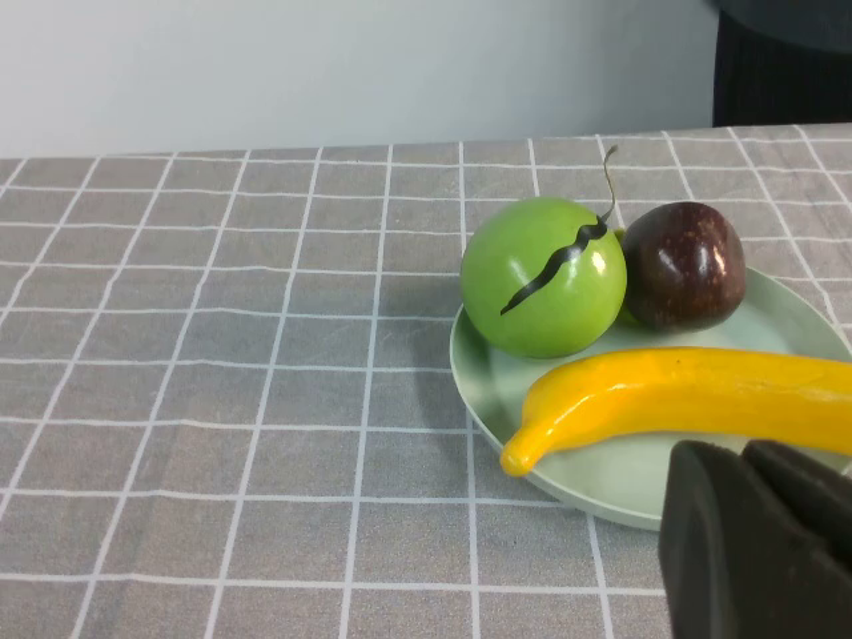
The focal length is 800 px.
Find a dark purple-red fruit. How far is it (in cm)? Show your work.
Location: (684, 260)
Endpoints: (680, 202), (688, 330)
Apparent size = sqrt((688 - 680)**2 + (330 - 202)**2) = 128 px
Actual size ~ 6.6 cm
Depth = focal length * actual size / apparent size = 800 * 6.6 / 128 = 41.2 cm
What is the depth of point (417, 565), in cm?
32.7
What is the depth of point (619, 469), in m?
0.355
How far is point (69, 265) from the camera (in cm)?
48.4
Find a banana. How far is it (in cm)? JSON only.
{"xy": [762, 396], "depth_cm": 34.5}
